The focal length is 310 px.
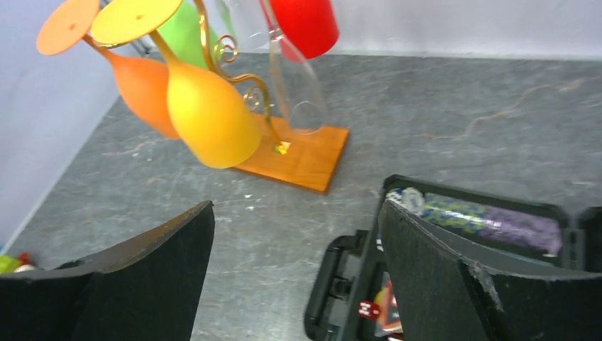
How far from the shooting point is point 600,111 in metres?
0.440

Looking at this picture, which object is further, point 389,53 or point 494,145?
point 389,53

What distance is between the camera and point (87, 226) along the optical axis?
24.07 inches

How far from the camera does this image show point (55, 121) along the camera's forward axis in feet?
2.470

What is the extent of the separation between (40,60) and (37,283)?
90.3 centimetres

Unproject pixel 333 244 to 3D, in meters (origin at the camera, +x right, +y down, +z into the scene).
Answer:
(0.048, 0.103, 0.436)

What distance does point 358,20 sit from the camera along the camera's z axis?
1.963 ft

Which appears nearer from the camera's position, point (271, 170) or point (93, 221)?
point (271, 170)

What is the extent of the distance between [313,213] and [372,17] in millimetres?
390

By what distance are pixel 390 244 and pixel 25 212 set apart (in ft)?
3.030

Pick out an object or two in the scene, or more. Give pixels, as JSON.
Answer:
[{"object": "yellow glass", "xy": [209, 114]}]

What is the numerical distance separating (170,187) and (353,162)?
357 millimetres

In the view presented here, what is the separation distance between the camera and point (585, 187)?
39.7cm

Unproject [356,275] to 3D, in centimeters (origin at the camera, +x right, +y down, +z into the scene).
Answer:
(6.9, 12.7, 37.5)

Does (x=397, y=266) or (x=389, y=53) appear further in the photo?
(x=389, y=53)

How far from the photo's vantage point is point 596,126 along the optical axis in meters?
0.432

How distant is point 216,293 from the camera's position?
0.468m

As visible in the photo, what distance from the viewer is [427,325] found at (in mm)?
92
